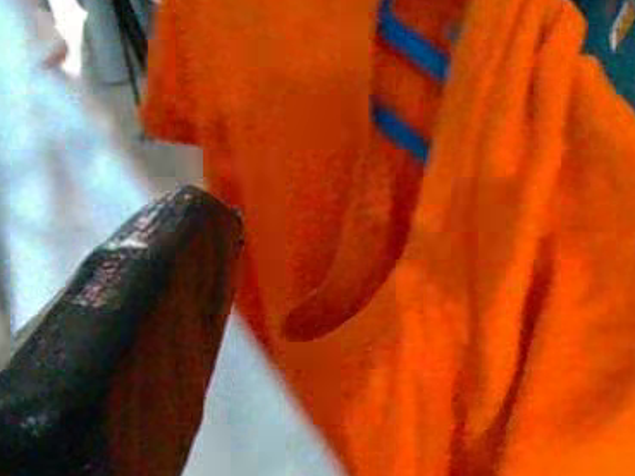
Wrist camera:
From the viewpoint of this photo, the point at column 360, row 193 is 268 millimetres away.
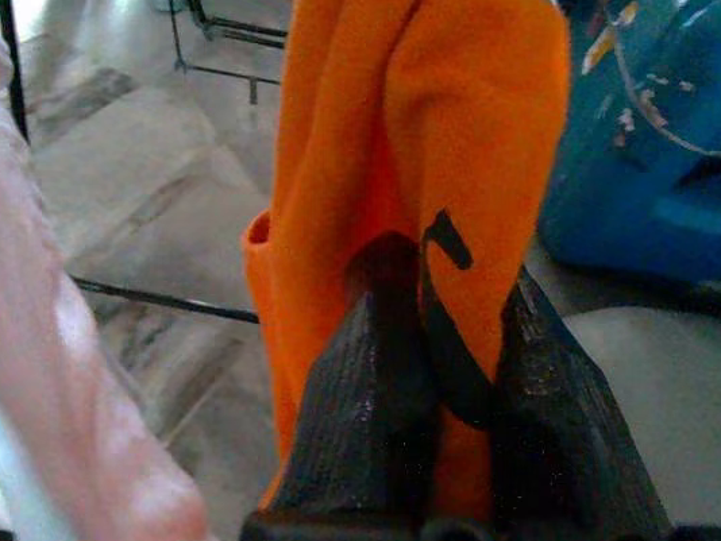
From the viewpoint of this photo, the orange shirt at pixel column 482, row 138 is 57 millimetres away.
